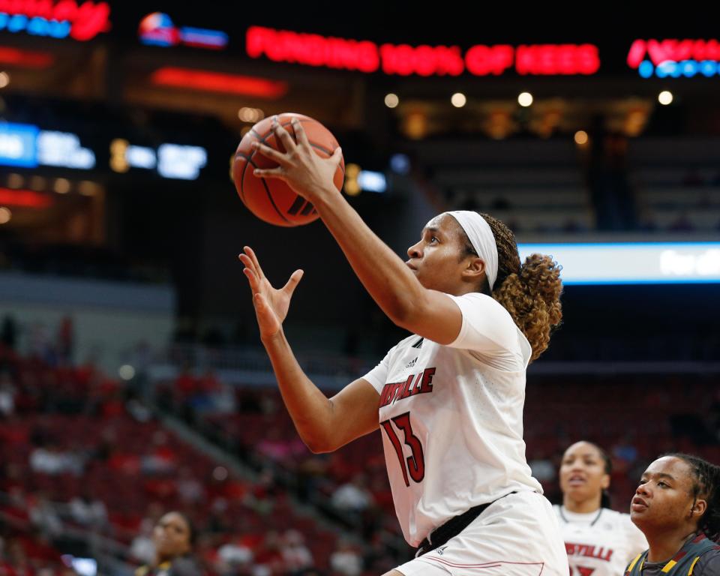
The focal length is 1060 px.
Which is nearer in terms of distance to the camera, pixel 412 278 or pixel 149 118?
pixel 412 278

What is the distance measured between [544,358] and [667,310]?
4.01m

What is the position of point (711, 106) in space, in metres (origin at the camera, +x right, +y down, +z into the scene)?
(11.01, -5.68, 33.12)

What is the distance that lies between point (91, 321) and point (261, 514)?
10473 millimetres

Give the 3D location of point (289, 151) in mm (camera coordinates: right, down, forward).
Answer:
(-200, -386, 2980)

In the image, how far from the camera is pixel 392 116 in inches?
1281

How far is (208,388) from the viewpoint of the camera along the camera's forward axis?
22281mm

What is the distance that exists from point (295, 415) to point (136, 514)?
40.1ft

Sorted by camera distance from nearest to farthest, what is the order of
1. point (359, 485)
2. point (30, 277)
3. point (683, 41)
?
point (359, 485) → point (30, 277) → point (683, 41)

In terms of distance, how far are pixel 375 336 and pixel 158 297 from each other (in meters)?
6.42

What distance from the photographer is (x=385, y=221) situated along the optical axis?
30.9 metres

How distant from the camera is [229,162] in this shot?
27547mm

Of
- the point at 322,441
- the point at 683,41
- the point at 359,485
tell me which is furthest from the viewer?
the point at 683,41

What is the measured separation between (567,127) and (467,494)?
32798 millimetres

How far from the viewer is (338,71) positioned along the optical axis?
30.9 meters

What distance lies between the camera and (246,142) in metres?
3.51

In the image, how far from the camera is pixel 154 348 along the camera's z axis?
25.5 meters

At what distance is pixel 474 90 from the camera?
32.8 m

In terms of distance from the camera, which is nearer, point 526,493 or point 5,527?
point 526,493

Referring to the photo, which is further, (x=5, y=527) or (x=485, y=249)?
(x=5, y=527)

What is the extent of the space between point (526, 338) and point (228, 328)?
26.9m

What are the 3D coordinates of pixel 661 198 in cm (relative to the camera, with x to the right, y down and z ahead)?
(824, -245, 2891)

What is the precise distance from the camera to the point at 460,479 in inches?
124
